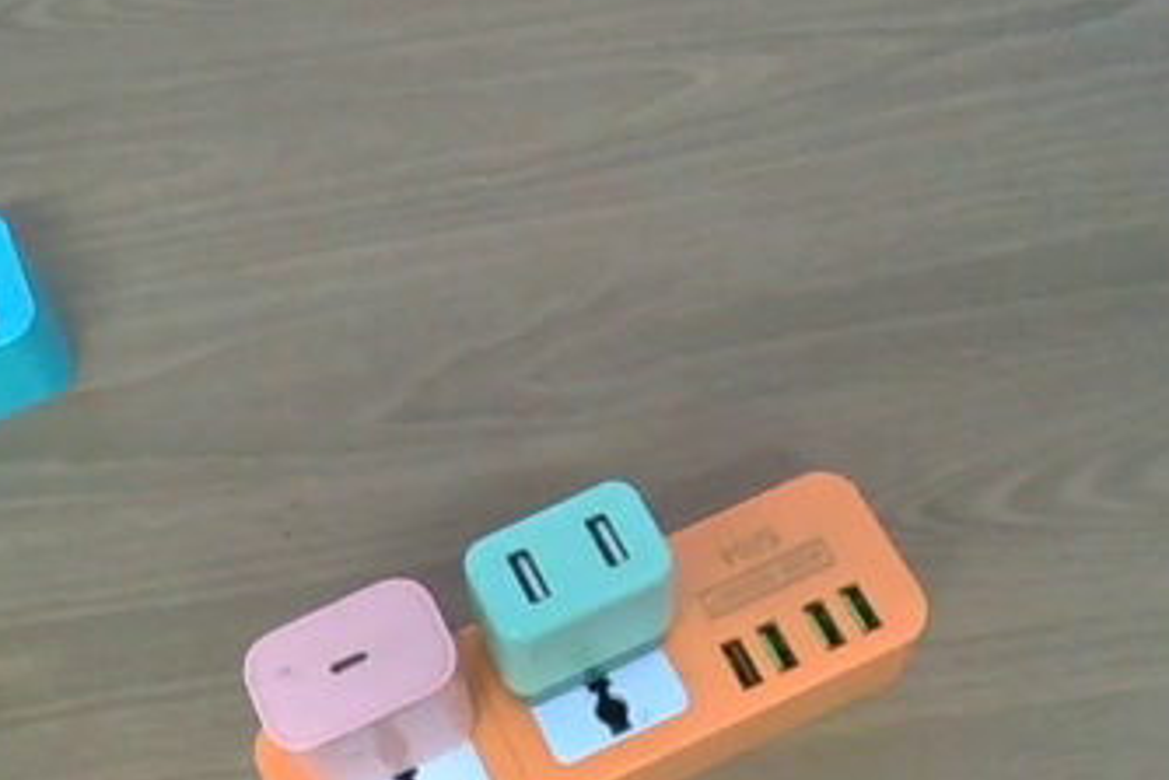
### To bring the pink adapter to the orange power strip, is the motion to the right or to the left in the image?
right

### Is the pink adapter narrow enough for the robot's fingers, which open to 9 cm?
Yes.

